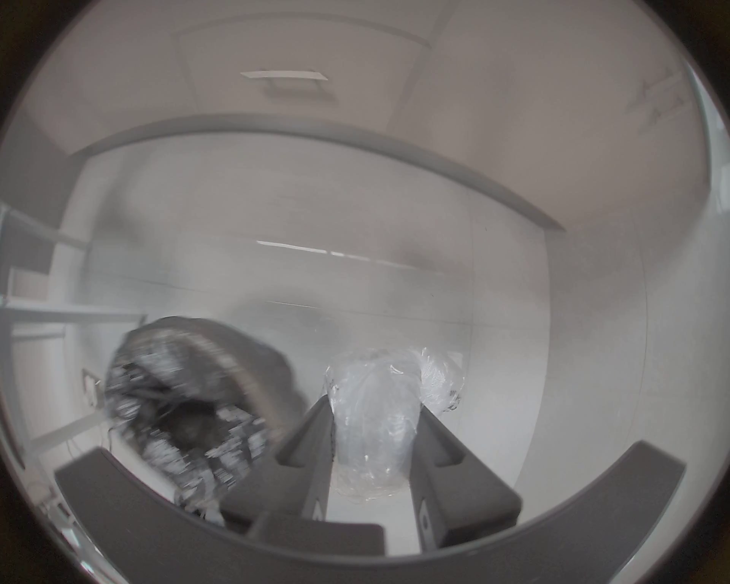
> Compute the depth difference, the point at x=487, y=194 minus the point at x=307, y=288. Use m. Just the number.
0.169
> Distance between the point at x=212, y=137 and the point at x=487, y=194 please
Use m. Just the number.
0.901
> which one closer to camera, the point at x=317, y=229 or the point at x=468, y=293?
point at x=317, y=229
> whats closer to the camera the point at x=496, y=422 or the point at x=349, y=264
point at x=349, y=264
> Any idea how far the point at x=496, y=422 is from the point at x=349, y=264 (m)? Just the number.
0.707
> Is the point at x=212, y=137 in excess of 0.17 m from the lens? Return a boolean.
True
